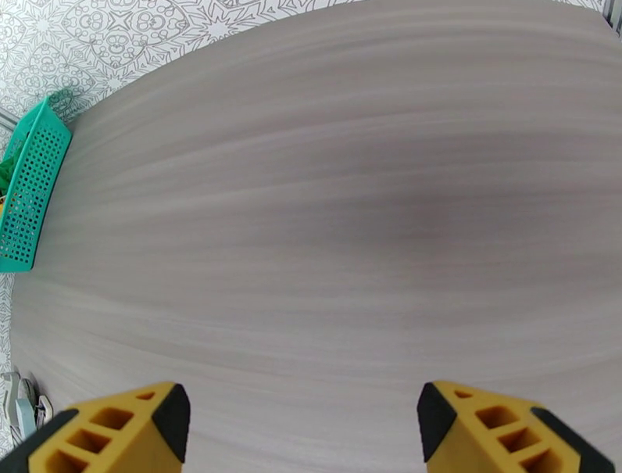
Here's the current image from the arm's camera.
### What distance is there between the point at 467,351 and the table at 349,217?
[1] 20.0 centimeters [2] 8.2 centimeters [3] 12.8 centimeters [4] 31.3 centimeters
[3] 12.8 centimeters

### From this vantage point, how far off is the point at 251,308?
[1] 25.0 centimeters [2] 2.9 centimeters [3] 12.2 centimeters [4] 5.9 centimeters
[1] 25.0 centimeters

### Please tell me whether the point at 98,381 or the table at 349,217 is farther from the camera.
[1] the point at 98,381 [2] the table at 349,217
[1] the point at 98,381

### How much further from the camera does the point at 312,66 appear to be than the point at 364,326?
[1] 5.2 centimeters [2] 8.3 centimeters
[2] 8.3 centimeters

### The point at 415,354 and the point at 285,211: which is further from the camera?
[1] the point at 285,211 [2] the point at 415,354
[1] the point at 285,211

### Guess how far the point at 467,351 is from the lens.
[1] 8.9 centimeters [2] 12.9 centimeters [3] 18.7 centimeters [4] 6.1 centimeters
[3] 18.7 centimeters

### how far apart the point at 98,381 and the point at 285,211
[1] 12.4 centimeters [2] 30.2 centimeters [3] 19.3 centimeters [4] 7.9 centimeters
[2] 30.2 centimeters

